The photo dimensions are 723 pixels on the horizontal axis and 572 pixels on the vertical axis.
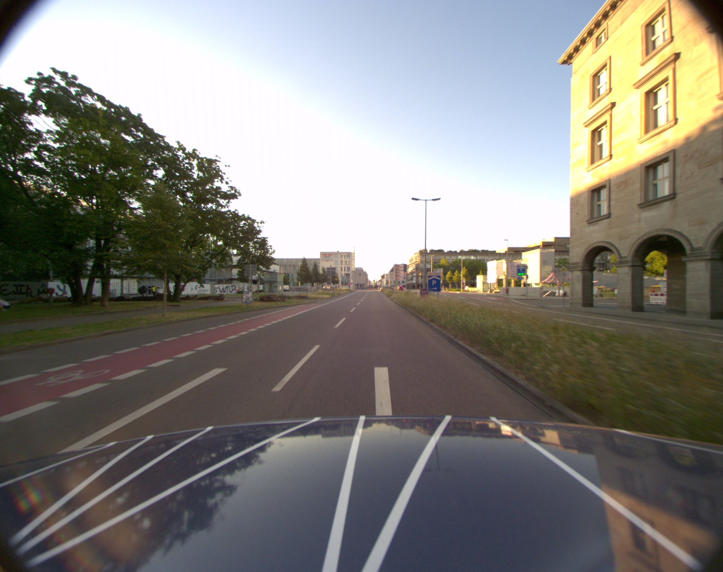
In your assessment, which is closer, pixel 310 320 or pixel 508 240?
pixel 310 320

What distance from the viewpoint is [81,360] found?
6.46 m

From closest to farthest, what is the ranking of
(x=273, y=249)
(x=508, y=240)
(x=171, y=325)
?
(x=171, y=325) → (x=273, y=249) → (x=508, y=240)

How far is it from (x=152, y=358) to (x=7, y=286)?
1620 inches

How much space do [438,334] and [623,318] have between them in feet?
45.4

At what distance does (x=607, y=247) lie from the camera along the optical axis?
675 inches

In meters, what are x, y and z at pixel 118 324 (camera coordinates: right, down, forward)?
(-11.50, 1.65, 11.96)

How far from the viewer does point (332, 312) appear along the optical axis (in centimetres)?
1614

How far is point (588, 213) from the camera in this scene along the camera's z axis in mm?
18655

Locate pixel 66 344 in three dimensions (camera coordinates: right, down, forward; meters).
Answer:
(-9.38, 1.76, 8.03)

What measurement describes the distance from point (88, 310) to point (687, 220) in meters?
34.5

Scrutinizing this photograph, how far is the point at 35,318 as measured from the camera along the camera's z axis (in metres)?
12.2

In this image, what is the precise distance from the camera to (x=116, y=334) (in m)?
9.61

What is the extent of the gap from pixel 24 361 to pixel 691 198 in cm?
2643

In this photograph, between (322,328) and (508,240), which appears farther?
(508,240)

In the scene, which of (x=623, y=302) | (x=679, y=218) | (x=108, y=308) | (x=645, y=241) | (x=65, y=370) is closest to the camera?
(x=65, y=370)

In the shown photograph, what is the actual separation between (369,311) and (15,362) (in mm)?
13625

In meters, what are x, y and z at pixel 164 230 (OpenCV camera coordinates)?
(-10.08, -2.99, 12.93)

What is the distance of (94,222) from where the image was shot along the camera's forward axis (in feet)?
45.2

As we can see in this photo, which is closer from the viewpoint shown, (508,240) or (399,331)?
(399,331)

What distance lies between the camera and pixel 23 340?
846cm

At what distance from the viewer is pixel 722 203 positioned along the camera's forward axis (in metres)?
11.5

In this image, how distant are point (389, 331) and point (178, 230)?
13.0 m
